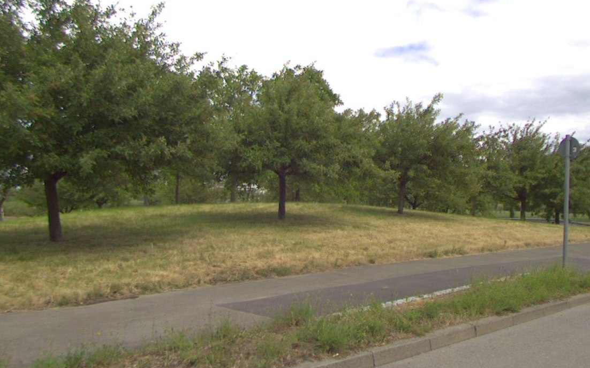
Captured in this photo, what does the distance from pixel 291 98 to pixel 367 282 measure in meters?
9.48

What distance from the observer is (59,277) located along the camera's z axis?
28.1 ft

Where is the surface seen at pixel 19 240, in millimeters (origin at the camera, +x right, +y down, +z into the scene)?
(-6699, 1320, 12624)

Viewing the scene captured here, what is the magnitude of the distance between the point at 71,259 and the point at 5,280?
2.00m

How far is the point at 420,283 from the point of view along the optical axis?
9601 mm

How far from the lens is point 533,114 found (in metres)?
35.8

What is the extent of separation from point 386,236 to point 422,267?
491 cm

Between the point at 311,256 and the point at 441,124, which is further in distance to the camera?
the point at 441,124

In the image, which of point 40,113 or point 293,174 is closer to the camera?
point 40,113

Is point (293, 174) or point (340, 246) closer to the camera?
point (340, 246)

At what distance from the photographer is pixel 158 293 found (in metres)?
8.08

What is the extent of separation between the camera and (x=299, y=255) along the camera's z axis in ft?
39.6

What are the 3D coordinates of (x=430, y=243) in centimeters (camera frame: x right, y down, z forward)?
(399, 170, 1574)

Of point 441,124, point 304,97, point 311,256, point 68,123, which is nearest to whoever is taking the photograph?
point 68,123

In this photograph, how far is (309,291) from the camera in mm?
8536

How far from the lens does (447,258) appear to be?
45.9 feet

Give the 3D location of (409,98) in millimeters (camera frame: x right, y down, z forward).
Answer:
(5368, -3822, 25326)

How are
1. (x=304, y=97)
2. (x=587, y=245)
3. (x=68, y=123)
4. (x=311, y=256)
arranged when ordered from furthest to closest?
(x=587, y=245), (x=304, y=97), (x=311, y=256), (x=68, y=123)

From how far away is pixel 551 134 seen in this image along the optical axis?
3400 cm

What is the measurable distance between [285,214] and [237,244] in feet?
19.6

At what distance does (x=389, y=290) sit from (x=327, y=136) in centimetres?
805

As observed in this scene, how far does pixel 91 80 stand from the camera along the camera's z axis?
9.30 meters

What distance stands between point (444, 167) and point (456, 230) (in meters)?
4.07
